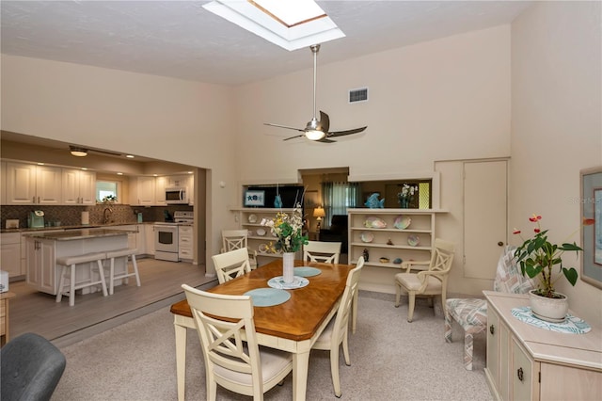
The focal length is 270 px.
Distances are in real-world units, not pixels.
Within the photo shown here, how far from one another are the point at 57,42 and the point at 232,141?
3011mm

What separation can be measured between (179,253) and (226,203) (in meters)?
2.10

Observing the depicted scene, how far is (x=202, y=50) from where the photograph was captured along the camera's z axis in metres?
3.51

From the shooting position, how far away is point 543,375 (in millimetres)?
1410

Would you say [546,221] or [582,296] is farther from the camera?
[546,221]

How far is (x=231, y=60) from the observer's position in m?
4.01

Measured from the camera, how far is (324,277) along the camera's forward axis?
2582 mm

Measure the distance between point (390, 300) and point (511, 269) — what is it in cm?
185

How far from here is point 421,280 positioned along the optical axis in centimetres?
349

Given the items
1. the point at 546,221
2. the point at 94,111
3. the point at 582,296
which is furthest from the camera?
the point at 94,111

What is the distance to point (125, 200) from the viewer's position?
283 inches

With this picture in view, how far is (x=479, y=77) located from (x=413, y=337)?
3.49m

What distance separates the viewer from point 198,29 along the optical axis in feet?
9.89

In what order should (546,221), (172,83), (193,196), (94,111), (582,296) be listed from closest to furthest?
(582,296) → (546,221) → (94,111) → (172,83) → (193,196)

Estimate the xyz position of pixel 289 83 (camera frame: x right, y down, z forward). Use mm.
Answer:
(-218, -2173, 4941)

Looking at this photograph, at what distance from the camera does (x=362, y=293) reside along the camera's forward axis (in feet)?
14.1

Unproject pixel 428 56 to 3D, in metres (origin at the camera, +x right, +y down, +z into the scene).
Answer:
(1.88, -2.12, 3.94)

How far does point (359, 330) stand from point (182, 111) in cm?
421

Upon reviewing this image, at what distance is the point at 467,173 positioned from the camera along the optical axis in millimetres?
3771

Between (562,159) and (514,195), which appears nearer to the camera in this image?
(562,159)

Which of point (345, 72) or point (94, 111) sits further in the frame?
point (345, 72)

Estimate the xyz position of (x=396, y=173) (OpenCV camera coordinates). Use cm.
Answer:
(147, -41, 411)

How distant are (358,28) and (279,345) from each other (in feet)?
12.1
